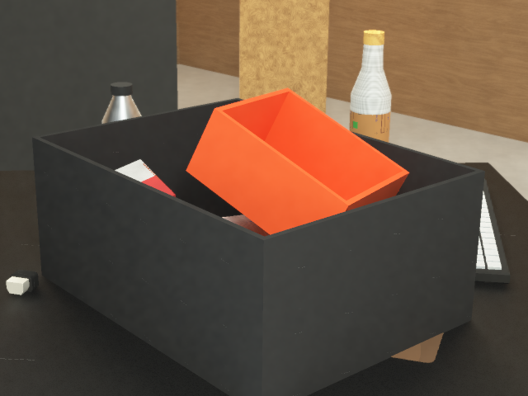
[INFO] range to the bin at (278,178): 92.6 centimetres.
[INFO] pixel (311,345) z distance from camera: 89.8 centimetres.
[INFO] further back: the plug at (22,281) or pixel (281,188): The plug at (22,281).
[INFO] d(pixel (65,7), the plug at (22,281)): 128.9 centimetres.
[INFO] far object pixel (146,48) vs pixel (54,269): Pixel (146,48).
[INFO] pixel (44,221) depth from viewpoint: 112.7 centimetres.
